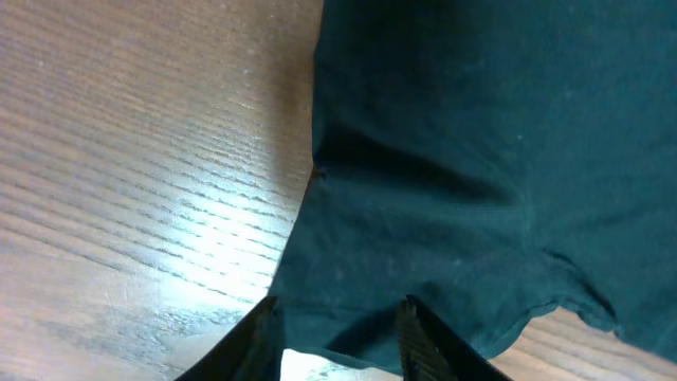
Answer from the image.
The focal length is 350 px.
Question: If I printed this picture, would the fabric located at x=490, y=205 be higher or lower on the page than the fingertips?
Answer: higher

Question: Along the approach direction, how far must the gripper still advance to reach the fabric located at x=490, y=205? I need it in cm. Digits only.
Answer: 8.6

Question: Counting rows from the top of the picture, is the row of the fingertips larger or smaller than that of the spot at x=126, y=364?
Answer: smaller

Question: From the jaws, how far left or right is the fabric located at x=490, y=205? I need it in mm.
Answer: right by 78

